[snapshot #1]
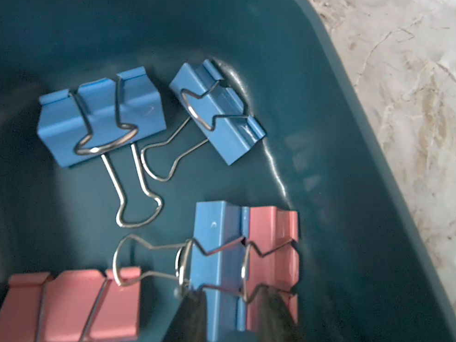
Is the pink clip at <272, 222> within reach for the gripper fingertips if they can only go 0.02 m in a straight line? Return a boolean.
false

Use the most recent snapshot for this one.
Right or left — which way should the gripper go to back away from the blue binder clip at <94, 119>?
right

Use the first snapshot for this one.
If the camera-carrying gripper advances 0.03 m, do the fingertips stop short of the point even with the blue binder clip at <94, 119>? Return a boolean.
true

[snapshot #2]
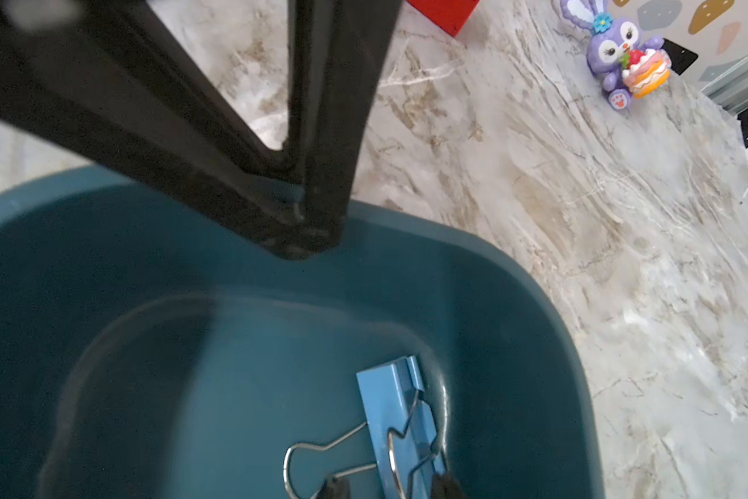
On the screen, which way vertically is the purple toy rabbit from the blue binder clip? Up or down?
up

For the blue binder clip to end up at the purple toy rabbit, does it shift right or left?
right

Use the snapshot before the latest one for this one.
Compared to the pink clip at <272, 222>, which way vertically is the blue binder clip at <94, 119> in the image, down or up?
up

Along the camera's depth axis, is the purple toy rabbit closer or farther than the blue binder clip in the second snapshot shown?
farther

